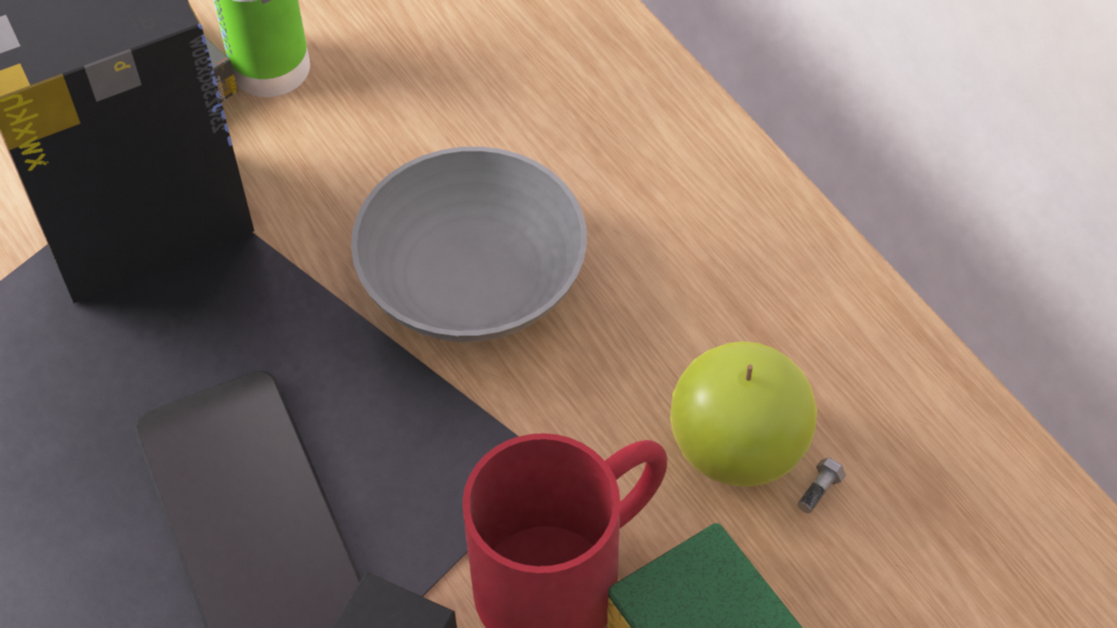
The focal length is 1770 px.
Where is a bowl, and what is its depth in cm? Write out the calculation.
Position in the image: (469, 243)
Endpoints: (351, 244), (586, 244)
Size in pixels = 586 - 351 = 235 px
Actual size ≈ 11.9 cm
Depth = focal length × actual size / size in pixels = 1770 × 11.9 / 235 = 89.6 cm
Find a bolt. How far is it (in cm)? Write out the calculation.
Position in the image: (822, 483)
Endpoints: (804, 511), (836, 462)
Size in pixels = √((836 - 804)² + (511 - 462)²) = 59 px
Actual size ≈ 2.9 cm
Depth = focal length × actual size / size in pixels = 1770 × 2.9 / 59 = 87.0 cm
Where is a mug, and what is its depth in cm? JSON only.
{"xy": [550, 525], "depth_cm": 83.7}
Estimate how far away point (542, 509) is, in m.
0.82
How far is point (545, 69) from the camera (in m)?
1.00
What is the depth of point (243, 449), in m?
0.86
